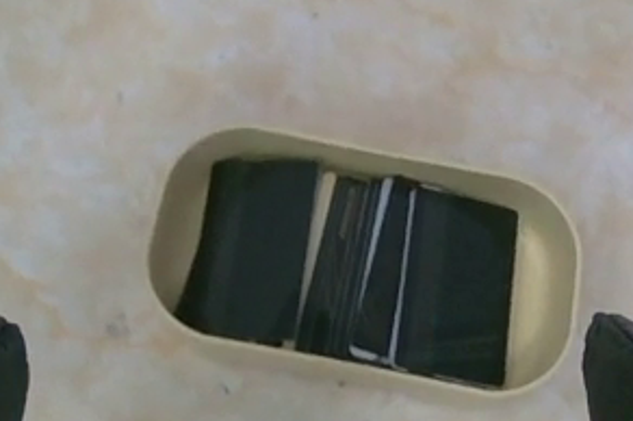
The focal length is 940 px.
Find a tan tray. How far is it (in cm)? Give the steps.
Pixel: (543, 307)
Endpoints: (155, 229), (575, 305)
Span in pixels = √((575 - 155)² + (305 - 229)²) = 427 px
Real span ≈ 19.5 cm
Depth = focal length × real span / span in pixels = 940 × 19.5 / 427 = 42.9 cm
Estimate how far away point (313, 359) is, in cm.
39.3
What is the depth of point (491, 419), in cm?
43.2
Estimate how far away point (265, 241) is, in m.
0.424
